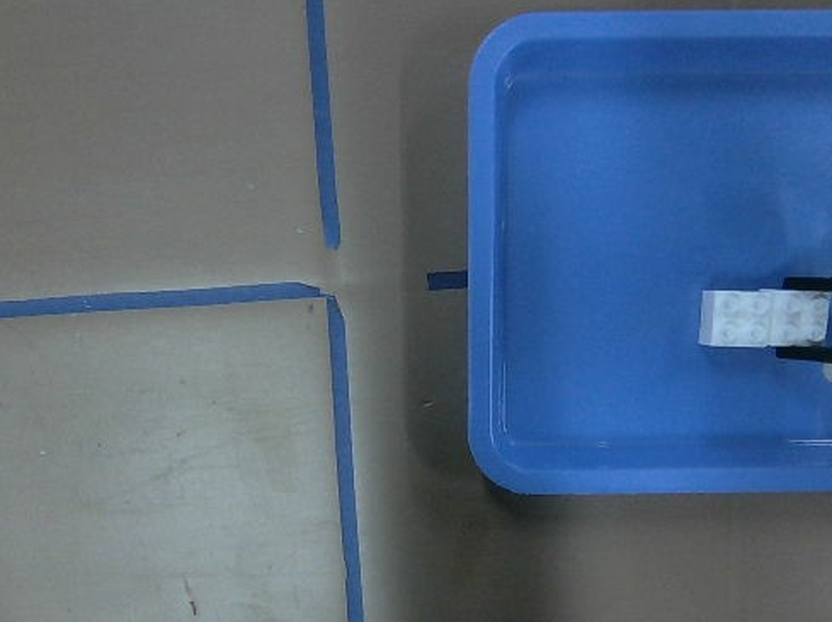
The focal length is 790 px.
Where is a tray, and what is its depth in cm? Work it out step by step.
Pixel: (664, 155)
Endpoints: (690, 12), (690, 490)
Apparent size = 490 - 12 = 478 px
Real size ≈ 26.3 cm
Distance = focal length * real size / apparent size = 790 * 26.3 / 478 = 43.5 cm
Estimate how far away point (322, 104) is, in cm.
46.0
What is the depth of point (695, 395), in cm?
47.7
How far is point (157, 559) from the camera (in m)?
0.495
